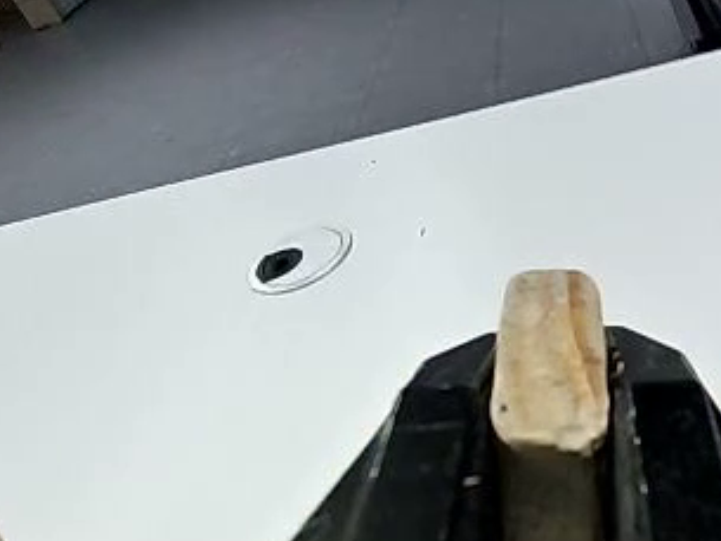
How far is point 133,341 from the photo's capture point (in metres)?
0.411

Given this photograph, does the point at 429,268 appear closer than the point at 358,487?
No

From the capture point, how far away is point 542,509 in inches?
2.91

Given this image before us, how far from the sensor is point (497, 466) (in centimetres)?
7.3

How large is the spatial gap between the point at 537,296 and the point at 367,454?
34 millimetres

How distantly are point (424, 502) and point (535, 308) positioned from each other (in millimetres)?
35

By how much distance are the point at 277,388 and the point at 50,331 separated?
0.183 metres

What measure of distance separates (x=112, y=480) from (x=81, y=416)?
0.057 metres

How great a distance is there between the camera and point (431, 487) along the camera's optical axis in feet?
0.210

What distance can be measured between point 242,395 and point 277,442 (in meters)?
0.041

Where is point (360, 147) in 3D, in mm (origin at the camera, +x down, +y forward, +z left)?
(-79, 479, -2)

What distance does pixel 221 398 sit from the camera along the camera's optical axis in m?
0.344

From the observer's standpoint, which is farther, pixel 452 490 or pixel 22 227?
pixel 22 227

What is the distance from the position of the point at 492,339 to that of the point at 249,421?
24.7cm

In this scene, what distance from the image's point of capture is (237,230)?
0.460 metres

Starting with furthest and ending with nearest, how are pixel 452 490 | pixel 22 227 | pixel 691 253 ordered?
pixel 22 227 > pixel 691 253 > pixel 452 490

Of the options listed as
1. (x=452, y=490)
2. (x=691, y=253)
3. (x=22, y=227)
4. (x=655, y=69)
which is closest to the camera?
(x=452, y=490)

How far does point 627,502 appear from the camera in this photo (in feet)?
0.199

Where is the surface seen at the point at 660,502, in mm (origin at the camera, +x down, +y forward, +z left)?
(20, 58, -26)

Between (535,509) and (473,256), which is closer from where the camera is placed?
(535,509)

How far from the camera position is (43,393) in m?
0.407

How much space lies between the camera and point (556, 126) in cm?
40.3

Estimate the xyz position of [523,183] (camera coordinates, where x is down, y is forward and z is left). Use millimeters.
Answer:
(-47, 374, -86)
